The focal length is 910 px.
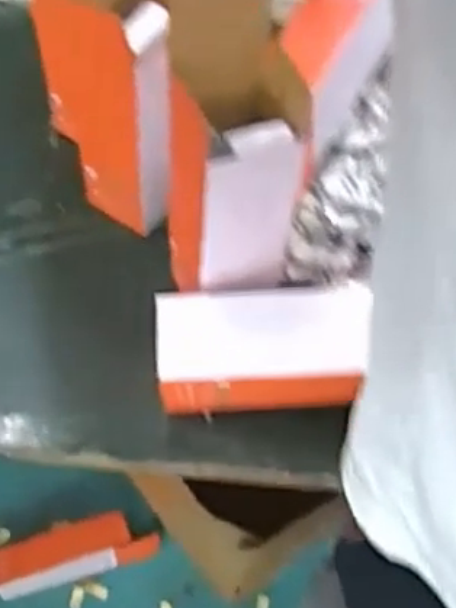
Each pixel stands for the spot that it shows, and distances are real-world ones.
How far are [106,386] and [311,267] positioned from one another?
0.177 m

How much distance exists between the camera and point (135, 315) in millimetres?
690

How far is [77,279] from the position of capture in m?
0.703

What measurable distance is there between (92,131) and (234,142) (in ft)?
0.829

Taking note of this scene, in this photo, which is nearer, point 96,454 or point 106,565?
point 96,454

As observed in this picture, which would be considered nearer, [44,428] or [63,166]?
[44,428]

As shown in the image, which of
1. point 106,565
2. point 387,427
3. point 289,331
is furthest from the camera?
point 106,565

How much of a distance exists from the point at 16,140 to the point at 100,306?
165mm

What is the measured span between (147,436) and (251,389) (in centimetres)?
8.2

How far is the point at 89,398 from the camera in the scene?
0.656m

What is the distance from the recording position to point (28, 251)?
71.2 cm

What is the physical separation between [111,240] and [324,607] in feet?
2.590

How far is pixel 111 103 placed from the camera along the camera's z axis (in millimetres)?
758

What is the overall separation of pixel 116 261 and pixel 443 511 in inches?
13.34

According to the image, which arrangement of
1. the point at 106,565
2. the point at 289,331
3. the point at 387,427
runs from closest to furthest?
the point at 387,427 < the point at 289,331 < the point at 106,565

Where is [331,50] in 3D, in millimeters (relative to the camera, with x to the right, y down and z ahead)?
(76, -188, 719)

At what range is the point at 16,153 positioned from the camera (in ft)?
2.449

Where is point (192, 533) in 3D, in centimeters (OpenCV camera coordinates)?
(-5.0, 32.7, 127.2)

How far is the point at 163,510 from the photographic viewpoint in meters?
1.289

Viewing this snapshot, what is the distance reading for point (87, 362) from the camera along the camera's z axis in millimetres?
671

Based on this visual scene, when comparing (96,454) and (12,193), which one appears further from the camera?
(12,193)

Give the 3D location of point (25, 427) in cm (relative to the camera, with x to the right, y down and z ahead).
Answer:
(-14.4, 8.7, 63.4)

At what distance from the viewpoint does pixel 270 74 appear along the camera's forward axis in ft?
1.873
